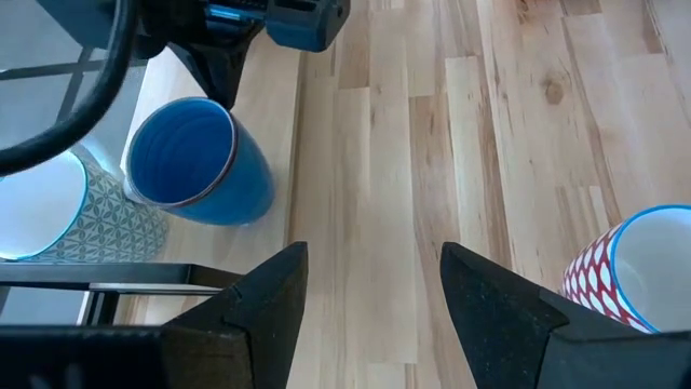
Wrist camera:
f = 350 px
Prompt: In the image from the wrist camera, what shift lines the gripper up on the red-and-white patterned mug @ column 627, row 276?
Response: Right 8.9 in, down 4.2 in.

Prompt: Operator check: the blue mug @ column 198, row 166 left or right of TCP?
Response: Left.

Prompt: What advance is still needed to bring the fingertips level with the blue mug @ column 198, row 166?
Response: 7.2 in.

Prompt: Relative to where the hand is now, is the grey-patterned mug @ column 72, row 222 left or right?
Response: Left.

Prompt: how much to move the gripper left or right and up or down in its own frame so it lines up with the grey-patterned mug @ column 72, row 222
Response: Left 7.9 in, down 1.6 in.

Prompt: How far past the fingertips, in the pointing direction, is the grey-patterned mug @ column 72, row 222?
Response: 4.8 in.

